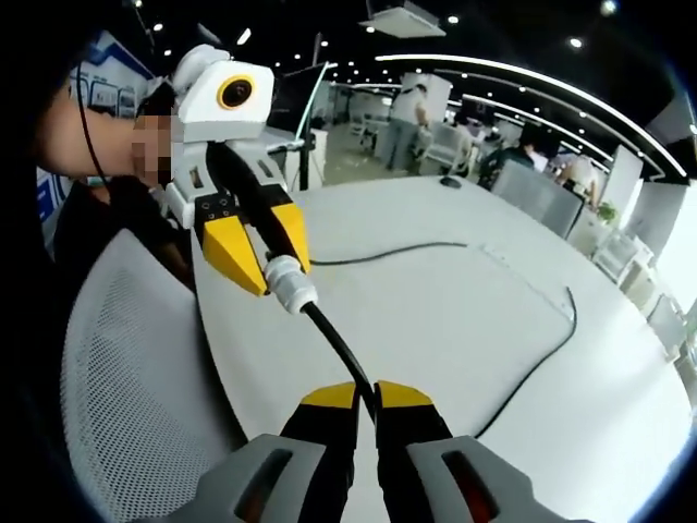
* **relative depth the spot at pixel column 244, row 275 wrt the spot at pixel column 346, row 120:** -448.6 centimeters
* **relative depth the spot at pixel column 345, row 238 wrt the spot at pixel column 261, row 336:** 19.3 centimeters
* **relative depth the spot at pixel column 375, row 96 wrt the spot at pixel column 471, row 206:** 341.9 centimeters
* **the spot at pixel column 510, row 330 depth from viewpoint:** 32.1 centimeters
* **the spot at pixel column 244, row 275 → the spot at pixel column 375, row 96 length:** 570.5 centimeters
